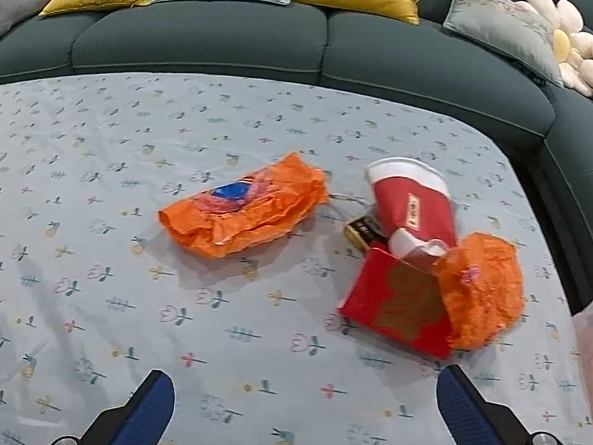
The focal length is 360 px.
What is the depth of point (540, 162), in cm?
86.5
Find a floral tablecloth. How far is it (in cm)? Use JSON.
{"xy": [68, 298], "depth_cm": 23.9}
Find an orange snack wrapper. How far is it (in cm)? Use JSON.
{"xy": [243, 213], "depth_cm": 28.6}
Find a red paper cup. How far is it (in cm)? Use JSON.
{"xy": [410, 207], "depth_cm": 26.4}
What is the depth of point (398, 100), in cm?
81.8
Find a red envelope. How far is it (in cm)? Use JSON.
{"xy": [389, 301], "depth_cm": 24.5}
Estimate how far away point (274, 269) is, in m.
0.284
